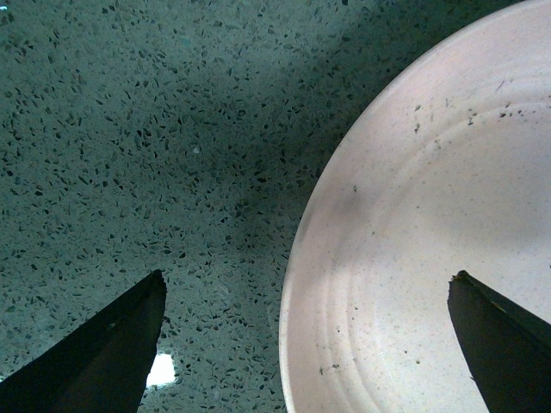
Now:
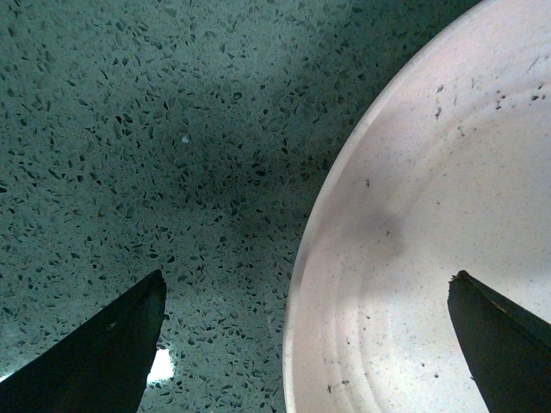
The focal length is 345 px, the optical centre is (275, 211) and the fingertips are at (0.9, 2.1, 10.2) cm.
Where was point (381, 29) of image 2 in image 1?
[367, 55]
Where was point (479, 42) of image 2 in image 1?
[450, 69]
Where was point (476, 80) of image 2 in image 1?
[450, 100]
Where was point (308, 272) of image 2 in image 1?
[302, 267]
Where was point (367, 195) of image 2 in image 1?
[354, 200]
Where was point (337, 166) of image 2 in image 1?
[327, 175]
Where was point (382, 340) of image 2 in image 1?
[369, 329]
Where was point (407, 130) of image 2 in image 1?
[389, 143]
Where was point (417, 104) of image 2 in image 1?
[397, 121]
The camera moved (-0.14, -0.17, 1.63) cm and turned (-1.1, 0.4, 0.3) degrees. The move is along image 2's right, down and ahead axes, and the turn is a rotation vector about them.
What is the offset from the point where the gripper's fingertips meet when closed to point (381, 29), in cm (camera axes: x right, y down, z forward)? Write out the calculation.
Match in image 1: (367, 55)
Lens distortion: small
Corrected for the turn = (367, 55) rotated by (1.1, -0.4, -0.3) degrees = (364, 47)
Parallax in y = 47 − 29 = 18 px
Pixels from centre = 47 − 211 = -164 px
Depth = (focal length × move down − pixels from centre × move ahead) / parallax = (345 × (-0.17) − (-164) × 1.63) / 18 = (-58.65 − (-267.32)) / 18 = 208.67 / 18 = 11.6 cm
Right of the camera = (x − centre x) × depth / focal length = (381 − 275) × 11.6 / 345 = 3.6 cm
Down from the camera = (y − centre y) × depth / focal length = (29 − 211) × 11.6 / 345 = -6.1 cm
Offset = (right, down, depth) − fingertips = (3.6, -6.1, 11.6) − (0.9, 2.1, 10.2) = (2.7, -8.2, 1.4) cm
Between the fingers? no
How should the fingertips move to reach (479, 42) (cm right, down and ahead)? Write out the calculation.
Match in image 1: (450, 69)
Lens distortion: small
Corrected for the turn = (450, 69) rotated by (1.1, -0.4, -0.3) degrees = (448, 61)
Parallax in x = 448 − 479 = -31 px
Pixels from centre = 448 − 275 = 173 px
Depth = (focal length × move right − pixels from centre × move ahead) / parallax = (345 × (-0.14) − 173 × 1.63) / (-31) = (-48.3 − 281.99) / (-31) = -330.29 / (-31) = 10.7 cm
Right of the camera ≈ 6.5 cm
Down from the camera ≈ -5.3 cm
Offset = (right, down, depth) − fingertips = (6.5, -5.3, 10.7) − (0.9, 2.1, 10.2) = (5.6, -7.4, 0.5) cm
Between the fingers? no
